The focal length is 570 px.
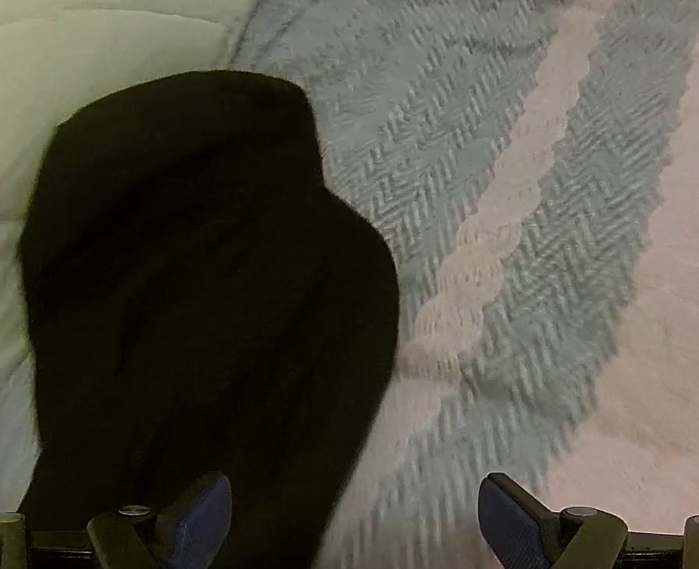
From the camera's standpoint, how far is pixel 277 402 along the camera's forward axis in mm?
230

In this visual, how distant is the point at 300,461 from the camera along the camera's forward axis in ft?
0.69

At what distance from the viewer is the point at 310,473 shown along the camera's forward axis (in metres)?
0.20

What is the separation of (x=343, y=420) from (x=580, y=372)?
0.291ft

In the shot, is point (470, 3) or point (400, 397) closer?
point (400, 397)

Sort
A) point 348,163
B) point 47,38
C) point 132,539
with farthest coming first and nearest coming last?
point 47,38, point 348,163, point 132,539

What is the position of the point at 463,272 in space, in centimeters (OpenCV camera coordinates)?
(4.5, -0.5, 22.6)

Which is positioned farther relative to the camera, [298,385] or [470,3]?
[470,3]

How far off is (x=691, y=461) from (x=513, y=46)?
8.91 inches

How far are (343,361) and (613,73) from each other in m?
0.19

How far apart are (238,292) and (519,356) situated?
0.13 meters

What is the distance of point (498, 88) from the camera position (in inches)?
10.79

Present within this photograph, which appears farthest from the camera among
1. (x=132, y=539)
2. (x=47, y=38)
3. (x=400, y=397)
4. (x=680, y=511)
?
(x=47, y=38)

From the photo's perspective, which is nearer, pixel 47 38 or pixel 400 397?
pixel 400 397

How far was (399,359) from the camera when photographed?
217 mm

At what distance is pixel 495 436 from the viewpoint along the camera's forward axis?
185 mm

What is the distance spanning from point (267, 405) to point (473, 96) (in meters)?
0.18

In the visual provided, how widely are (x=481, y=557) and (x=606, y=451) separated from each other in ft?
0.17

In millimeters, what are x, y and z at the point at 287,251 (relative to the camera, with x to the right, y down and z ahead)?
(-29, -16, 269)

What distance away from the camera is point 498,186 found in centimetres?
24.3

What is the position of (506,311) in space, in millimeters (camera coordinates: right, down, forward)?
(58, 10, 209)

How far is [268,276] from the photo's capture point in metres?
0.27

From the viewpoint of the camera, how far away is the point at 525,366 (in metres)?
0.20
